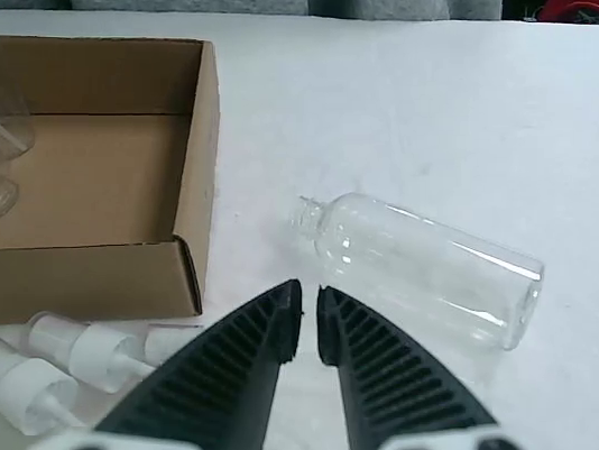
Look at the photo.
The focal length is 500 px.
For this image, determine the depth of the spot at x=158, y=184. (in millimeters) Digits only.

349

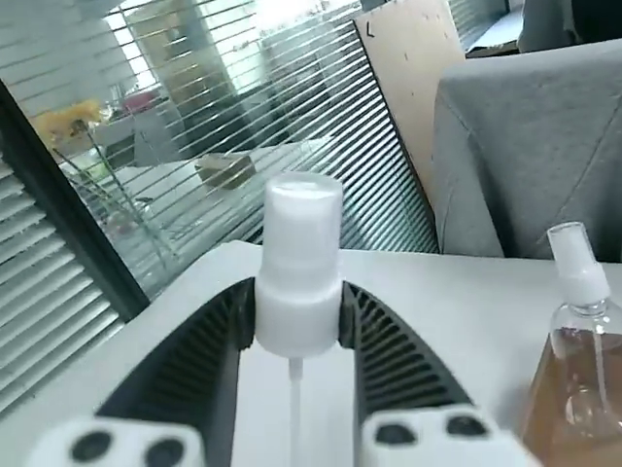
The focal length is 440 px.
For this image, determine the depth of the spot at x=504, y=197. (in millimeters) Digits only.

554

